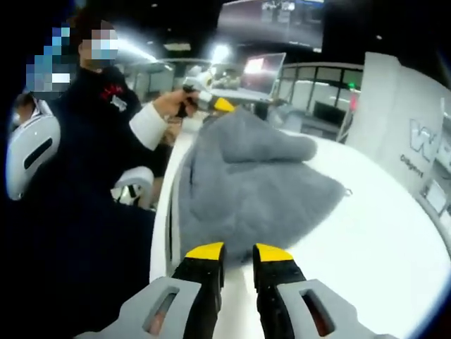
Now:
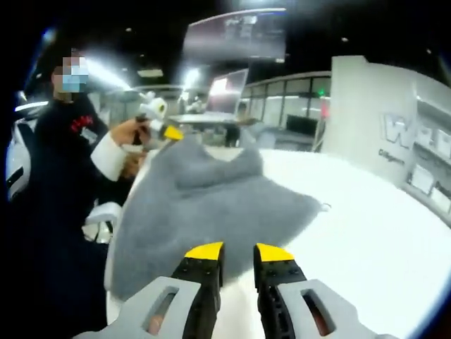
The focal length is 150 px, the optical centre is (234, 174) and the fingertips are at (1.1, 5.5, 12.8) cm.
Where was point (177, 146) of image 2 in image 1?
[228, 118]
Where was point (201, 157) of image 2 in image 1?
[251, 132]
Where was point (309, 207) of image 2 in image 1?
[335, 191]
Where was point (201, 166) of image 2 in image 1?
[251, 141]
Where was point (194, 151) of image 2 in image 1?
[244, 125]
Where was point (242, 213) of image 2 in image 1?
[280, 193]
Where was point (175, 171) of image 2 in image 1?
[223, 144]
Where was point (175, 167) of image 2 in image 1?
[224, 139]
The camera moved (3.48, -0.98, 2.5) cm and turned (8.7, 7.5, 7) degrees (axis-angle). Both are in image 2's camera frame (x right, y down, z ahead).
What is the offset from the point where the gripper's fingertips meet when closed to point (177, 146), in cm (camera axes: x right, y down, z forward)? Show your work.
Match in image 1: (228, 118)
Lens distortion: too large to triangulate
Depth ≈ 31.4 cm
Right of the camera ≈ -12.7 cm
Down from the camera ≈ -6.4 cm
From the fingertips = (right, down, depth) − fingertips = (-12.7, -6.4, 31.4) − (1.1, 5.5, 12.8) = (-13.8, -11.9, 18.6) cm
Would the fingertips close on that exact spot? no
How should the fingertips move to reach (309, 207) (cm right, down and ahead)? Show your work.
Match in image 1: (335, 191)
Lens distortion: too large to triangulate
Depth ≈ 26.2 cm
Right of the camera ≈ 14.6 cm
Down from the camera ≈ 6.4 cm
From the fingertips = (right, down, depth) − fingertips = (14.6, 6.4, 26.2) − (1.1, 5.5, 12.8) = (13.5, 0.9, 13.4) cm
Would the fingertips close on that exact spot? no
